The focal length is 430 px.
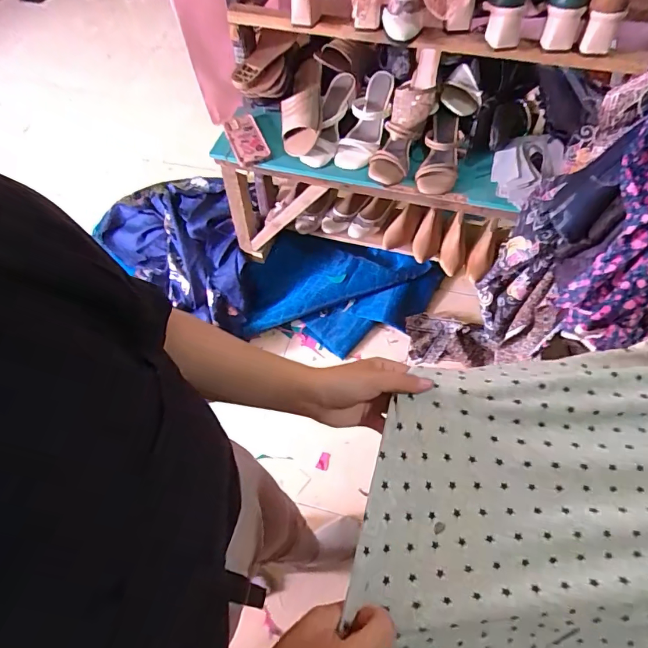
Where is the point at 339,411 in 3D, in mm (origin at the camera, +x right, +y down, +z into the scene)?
(15, 84, 410)

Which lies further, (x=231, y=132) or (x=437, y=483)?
(x=231, y=132)

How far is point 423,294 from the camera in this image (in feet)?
5.109

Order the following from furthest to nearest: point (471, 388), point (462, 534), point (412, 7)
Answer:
point (412, 7) > point (471, 388) > point (462, 534)

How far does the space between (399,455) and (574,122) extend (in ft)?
2.820

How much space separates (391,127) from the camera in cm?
95.9

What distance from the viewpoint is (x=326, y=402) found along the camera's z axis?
40.1 cm

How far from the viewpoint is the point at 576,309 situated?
0.753m

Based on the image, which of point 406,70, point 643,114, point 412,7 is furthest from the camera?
point 406,70

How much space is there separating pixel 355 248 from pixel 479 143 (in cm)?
62.3

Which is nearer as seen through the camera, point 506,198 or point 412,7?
point 412,7

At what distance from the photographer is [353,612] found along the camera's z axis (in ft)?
1.096

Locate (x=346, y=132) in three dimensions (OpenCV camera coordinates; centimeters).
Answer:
(5.6, -46.8, 105.0)

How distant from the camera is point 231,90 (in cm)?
107.2

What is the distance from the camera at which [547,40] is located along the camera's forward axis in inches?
29.99

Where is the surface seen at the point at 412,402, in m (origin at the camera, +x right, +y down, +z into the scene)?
(0.082, 0.073, 0.398)

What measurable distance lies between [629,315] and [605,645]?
0.439 meters

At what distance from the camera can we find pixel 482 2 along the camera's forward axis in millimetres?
743

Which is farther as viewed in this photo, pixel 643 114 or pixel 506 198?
pixel 506 198

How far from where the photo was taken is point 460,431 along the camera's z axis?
15.45 inches

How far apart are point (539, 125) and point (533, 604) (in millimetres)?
922

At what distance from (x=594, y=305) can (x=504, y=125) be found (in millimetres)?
463

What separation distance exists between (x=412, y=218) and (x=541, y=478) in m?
1.099
